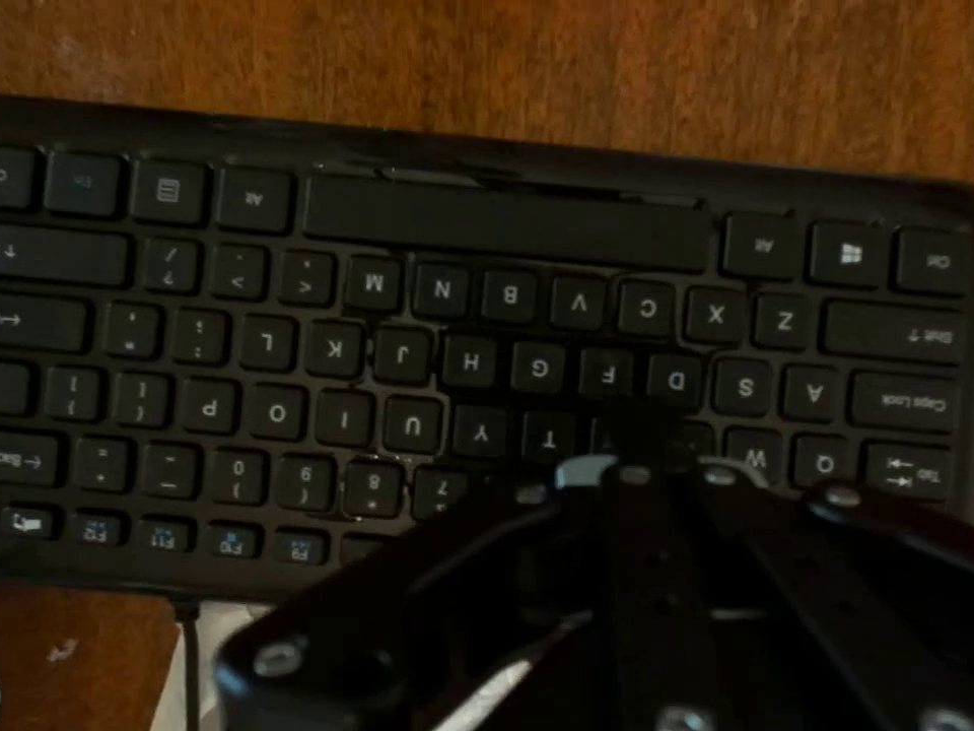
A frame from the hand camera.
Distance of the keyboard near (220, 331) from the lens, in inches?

about 8.1 in

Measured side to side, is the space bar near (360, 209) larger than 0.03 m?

no

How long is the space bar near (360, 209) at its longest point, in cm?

about 11.1 cm

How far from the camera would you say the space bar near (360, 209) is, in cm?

about 20.5 cm

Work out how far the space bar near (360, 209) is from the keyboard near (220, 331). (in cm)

about 5.1 cm

